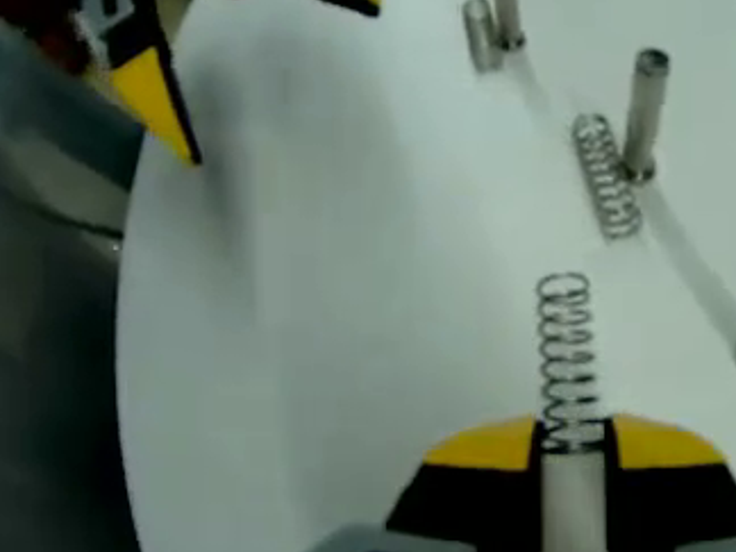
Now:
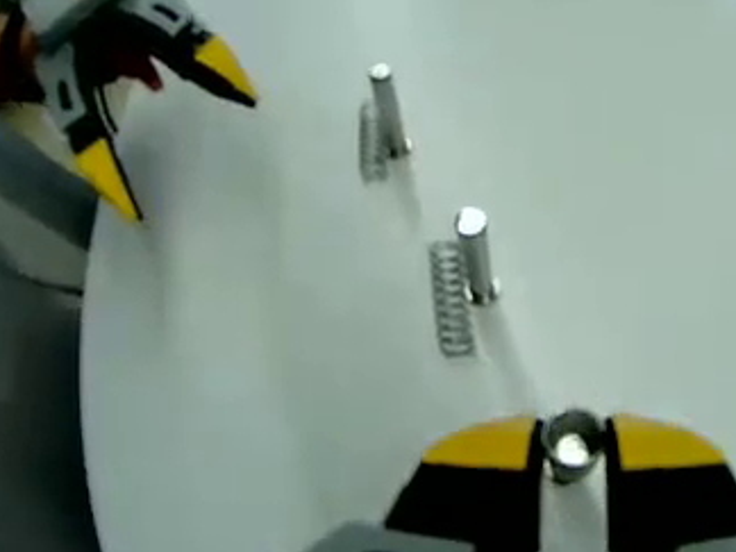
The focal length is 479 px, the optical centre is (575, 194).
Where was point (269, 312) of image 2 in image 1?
[370, 215]
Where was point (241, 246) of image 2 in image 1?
[329, 151]
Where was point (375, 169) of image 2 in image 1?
[490, 62]
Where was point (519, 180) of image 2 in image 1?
hidden
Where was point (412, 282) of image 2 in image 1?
[550, 168]
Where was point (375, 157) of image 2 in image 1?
[489, 52]
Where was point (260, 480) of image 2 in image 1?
[363, 422]
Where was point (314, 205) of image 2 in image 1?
[418, 102]
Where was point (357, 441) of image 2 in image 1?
[501, 353]
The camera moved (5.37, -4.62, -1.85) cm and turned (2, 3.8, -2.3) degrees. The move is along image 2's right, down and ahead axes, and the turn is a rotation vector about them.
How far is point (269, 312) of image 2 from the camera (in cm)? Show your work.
Same point in image 1: (370, 215)
Lens distortion: too large to triangulate
Estimated depth ≈ 19.3 cm
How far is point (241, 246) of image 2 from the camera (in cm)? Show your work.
Same point in image 1: (329, 151)
Lens distortion: too large to triangulate
Estimated depth ≈ 21.2 cm
